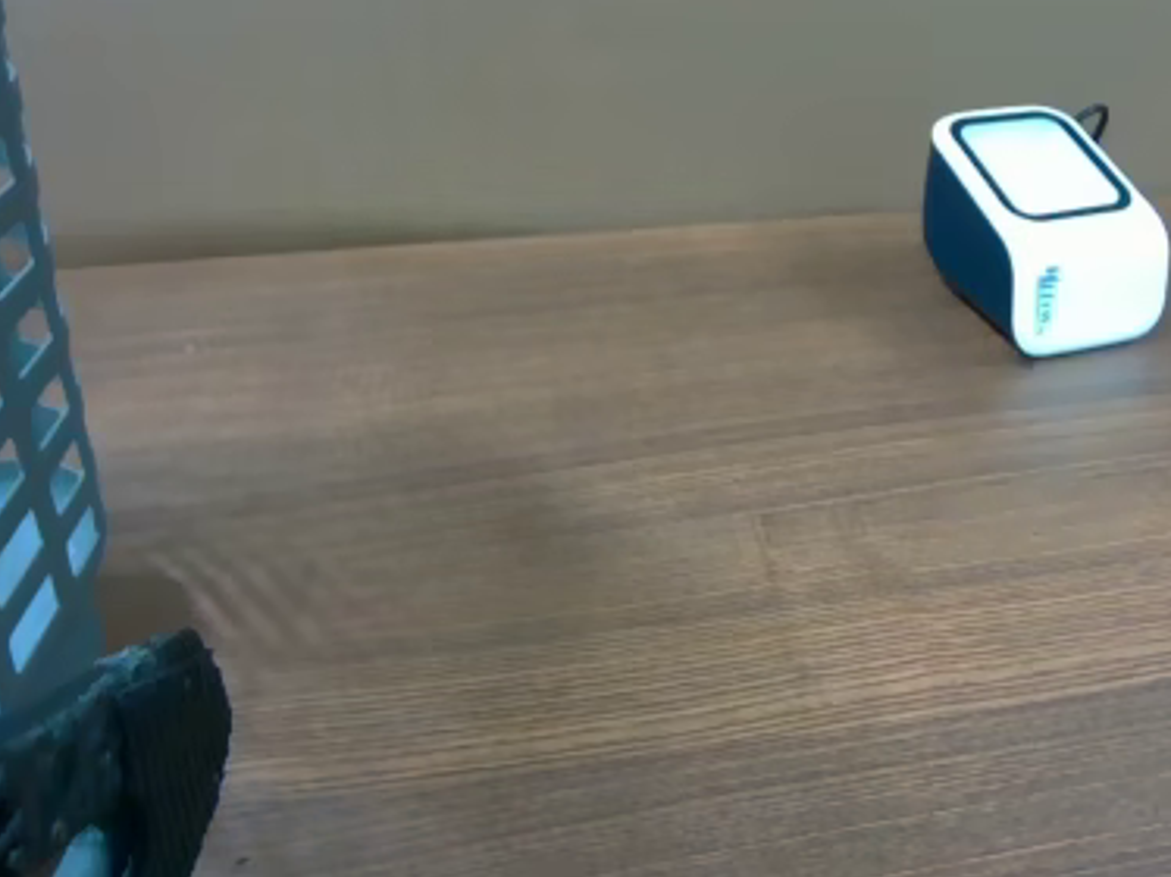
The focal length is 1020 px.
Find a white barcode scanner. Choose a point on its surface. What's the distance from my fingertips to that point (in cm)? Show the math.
Where the fingertips would meet: at (726, 682), depth: about 9.5 cm
White barcode scanner: at (1050, 245), depth: about 47.3 cm
Forward = object depth - fingertip depth = 47.3 - 9.5 = 37.8 cm
Right of the fingertips: about 14.7 cm
Down from the fingertips: about -7.0 cm
Distance = sqrt(forward^2 + right^2 + down^2) = sqrt(37.8^2 + 14.7^2 + (-7.0)^2) = 41.2 cm
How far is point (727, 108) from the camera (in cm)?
60.6
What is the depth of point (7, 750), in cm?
6.9
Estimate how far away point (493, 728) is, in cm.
30.1
